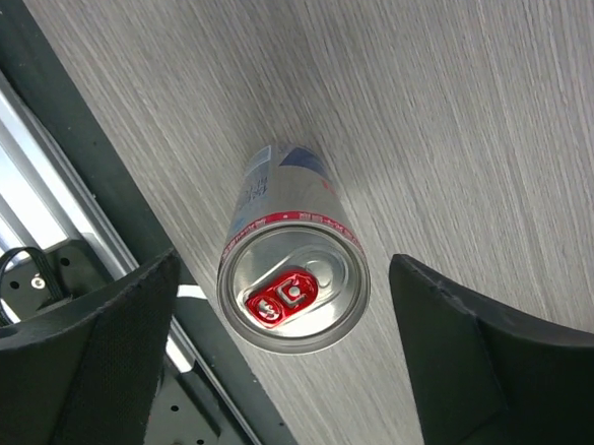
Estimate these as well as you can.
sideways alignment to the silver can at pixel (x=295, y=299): 3 millimeters to the right
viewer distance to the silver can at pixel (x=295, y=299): 132 millimeters
